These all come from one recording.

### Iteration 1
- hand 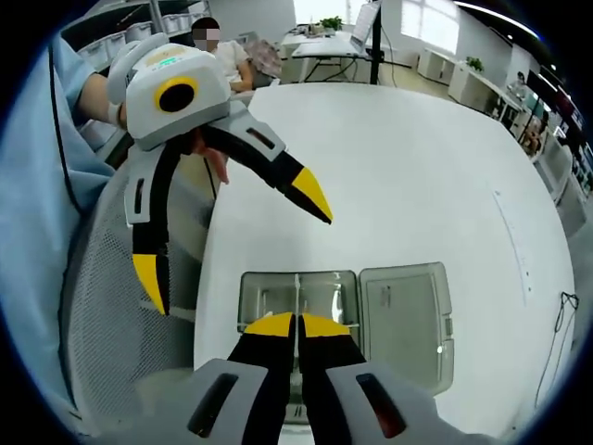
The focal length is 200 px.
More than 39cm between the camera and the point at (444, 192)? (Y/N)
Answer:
N
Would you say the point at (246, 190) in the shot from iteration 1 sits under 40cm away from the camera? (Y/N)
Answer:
Y

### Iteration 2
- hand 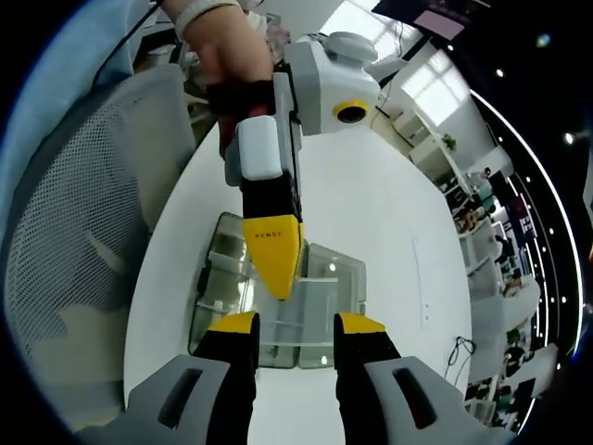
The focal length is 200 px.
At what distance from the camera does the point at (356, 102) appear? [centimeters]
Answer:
~11.2cm
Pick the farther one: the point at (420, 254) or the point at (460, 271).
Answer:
the point at (460, 271)
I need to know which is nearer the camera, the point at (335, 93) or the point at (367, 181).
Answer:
the point at (335, 93)
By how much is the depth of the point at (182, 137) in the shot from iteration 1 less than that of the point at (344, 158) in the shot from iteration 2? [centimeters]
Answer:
34.7cm

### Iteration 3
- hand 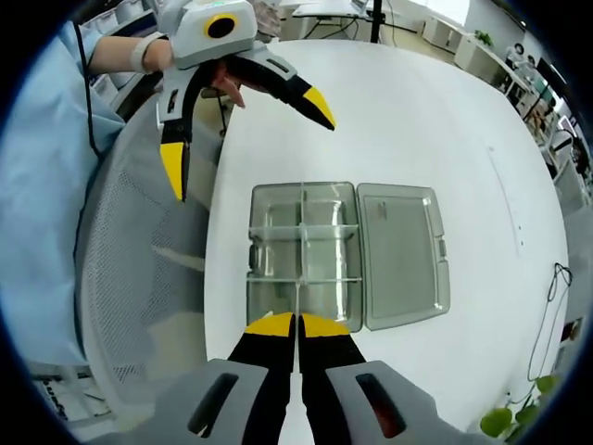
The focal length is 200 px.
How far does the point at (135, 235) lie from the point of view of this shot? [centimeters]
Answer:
~20.1cm
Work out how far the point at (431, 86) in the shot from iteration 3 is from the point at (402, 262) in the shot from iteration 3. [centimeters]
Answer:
~49.4cm
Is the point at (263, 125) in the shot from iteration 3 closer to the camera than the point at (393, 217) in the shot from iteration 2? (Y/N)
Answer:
Y
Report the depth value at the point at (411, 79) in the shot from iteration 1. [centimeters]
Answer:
~233.9cm
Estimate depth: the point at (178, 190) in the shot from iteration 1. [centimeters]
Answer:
~24.6cm
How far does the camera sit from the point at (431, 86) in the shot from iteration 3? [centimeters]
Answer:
~32.7cm
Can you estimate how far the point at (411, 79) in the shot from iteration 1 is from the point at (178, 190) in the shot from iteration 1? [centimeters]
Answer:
~404.6cm
